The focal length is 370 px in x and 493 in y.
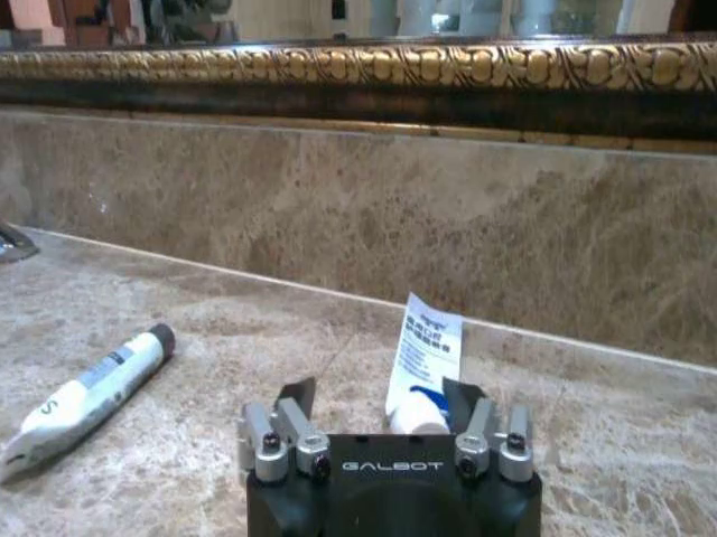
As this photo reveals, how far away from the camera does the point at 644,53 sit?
243 millimetres

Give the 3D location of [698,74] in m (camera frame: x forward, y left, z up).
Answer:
(0.238, -0.220, 0.098)

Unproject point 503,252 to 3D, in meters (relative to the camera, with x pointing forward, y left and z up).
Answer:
(0.317, -0.123, 0.015)

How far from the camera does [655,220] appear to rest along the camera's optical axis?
27.6 cm

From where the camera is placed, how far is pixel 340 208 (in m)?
0.356

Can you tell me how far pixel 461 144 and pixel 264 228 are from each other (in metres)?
0.210

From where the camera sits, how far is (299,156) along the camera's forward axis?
0.357 meters

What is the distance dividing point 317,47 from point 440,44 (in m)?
0.107

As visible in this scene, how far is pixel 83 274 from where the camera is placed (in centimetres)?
40.8

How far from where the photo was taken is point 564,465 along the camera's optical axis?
0.215 meters

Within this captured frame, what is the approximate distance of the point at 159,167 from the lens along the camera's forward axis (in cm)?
41.8

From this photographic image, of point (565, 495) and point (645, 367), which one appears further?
point (645, 367)

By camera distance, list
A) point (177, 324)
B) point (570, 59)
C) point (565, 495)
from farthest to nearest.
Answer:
1. point (177, 324)
2. point (570, 59)
3. point (565, 495)

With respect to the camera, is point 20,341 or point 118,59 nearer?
point 20,341

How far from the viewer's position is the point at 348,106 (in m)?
0.327

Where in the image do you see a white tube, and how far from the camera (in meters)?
(425, 357), 0.279 meters

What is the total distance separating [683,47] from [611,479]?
0.213 metres

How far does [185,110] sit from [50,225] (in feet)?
0.934
